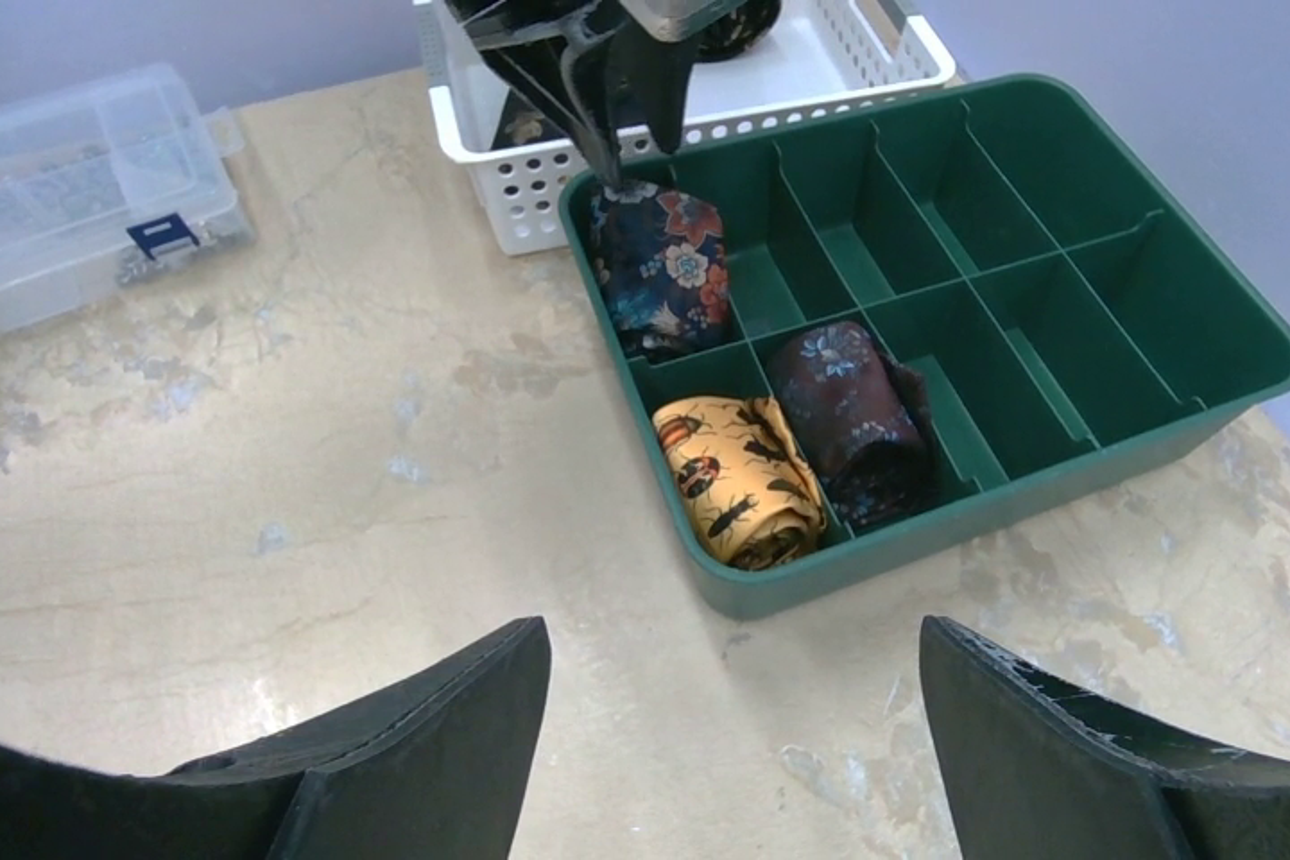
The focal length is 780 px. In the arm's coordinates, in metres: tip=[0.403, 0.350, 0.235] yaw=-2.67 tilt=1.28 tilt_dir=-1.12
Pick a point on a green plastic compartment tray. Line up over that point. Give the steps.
Green plastic compartment tray: at (896, 197)
Where the gripper would land: (704, 789)
Gap right in the image ≈ 0.103 m
Gap up in the image ≈ 0.303 m
Image right, in the arm's axes = (cos(yaw), sin(yaw)) = (cos(-2.67), sin(-2.67)) = (-0.891, -0.454)
Image up, in the arm's axes = (-sin(yaw), cos(yaw)) = (0.454, -0.891)
Move = gap right × image right + gap up × image up = 0.103 × (-0.891, -0.454) + 0.303 × (0.454, -0.891) = (0.046, -0.317) m
Goal = tip + move = (0.403, 0.350) + (0.046, -0.317) = (0.449, 0.033) m
Distance to move = √(0.046² + (-0.317)²) = 0.320 m
Lined up already (within 0.02 m)? 0.320 ≥ 0.02, so no
